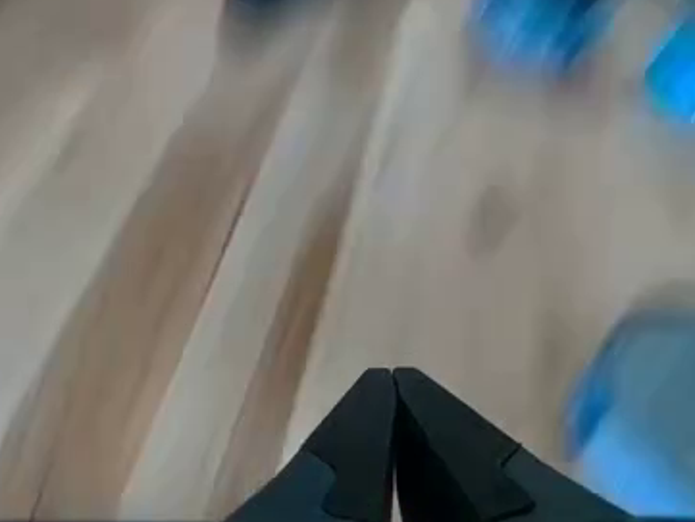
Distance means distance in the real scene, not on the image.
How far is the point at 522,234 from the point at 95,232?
17.9cm

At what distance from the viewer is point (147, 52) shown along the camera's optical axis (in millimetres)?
305

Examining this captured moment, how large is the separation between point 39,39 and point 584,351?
28.2cm

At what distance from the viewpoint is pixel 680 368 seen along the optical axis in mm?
212

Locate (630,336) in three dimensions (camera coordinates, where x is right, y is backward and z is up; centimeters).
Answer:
(9.8, -21.6, -2.6)

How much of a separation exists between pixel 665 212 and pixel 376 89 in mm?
154

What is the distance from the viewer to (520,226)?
281 millimetres

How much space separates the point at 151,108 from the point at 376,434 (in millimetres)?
243

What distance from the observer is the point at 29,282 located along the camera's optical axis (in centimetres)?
22.0

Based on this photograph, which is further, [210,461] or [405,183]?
[405,183]

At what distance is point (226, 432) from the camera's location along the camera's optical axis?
20.1cm

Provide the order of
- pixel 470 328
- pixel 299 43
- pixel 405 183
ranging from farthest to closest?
pixel 299 43, pixel 405 183, pixel 470 328

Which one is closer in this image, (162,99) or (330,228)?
(330,228)

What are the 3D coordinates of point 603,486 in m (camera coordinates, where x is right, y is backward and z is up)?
(0.089, -0.213, -0.078)

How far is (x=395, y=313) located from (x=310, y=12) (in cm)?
19.4

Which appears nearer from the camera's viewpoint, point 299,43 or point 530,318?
point 530,318

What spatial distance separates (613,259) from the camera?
0.917ft

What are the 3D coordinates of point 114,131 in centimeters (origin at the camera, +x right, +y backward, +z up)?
(-10.1, -27.1, 5.6)

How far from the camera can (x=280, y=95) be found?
305 mm

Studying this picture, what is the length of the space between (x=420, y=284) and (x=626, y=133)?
16.5cm

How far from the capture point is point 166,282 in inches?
9.09

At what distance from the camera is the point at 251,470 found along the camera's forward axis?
7.68 inches

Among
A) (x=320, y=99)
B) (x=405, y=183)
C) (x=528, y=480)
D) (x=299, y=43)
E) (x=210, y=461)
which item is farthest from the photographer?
(x=299, y=43)
